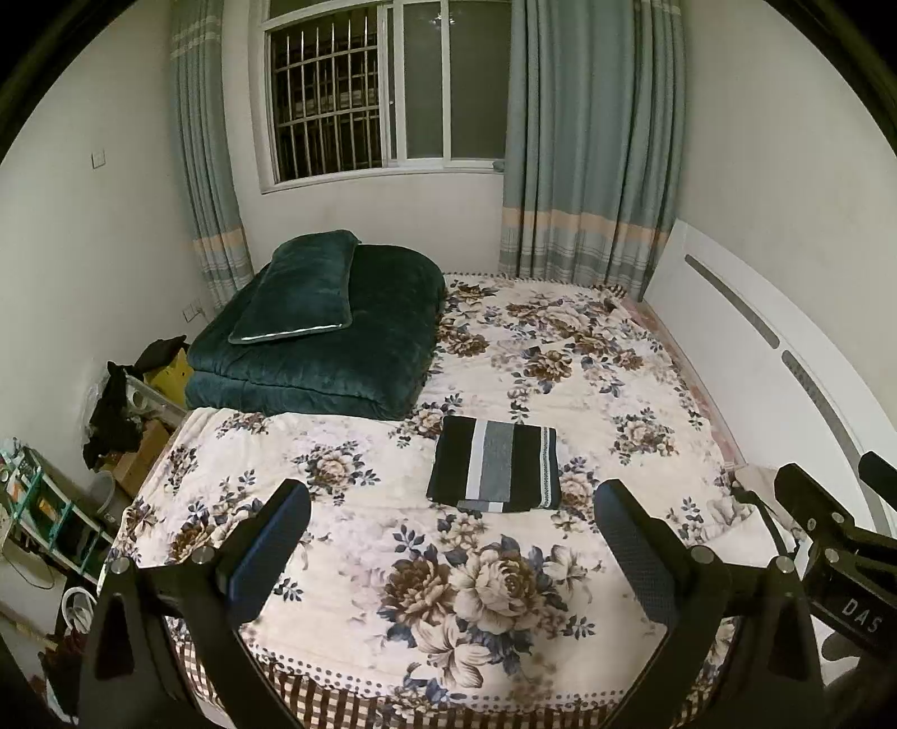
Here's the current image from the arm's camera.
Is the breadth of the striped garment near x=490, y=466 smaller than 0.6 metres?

yes

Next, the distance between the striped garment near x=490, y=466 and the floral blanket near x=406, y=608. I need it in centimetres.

35.3 centimetres

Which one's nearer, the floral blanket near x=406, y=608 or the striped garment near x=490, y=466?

the floral blanket

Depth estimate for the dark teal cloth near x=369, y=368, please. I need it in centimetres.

85.9 centimetres

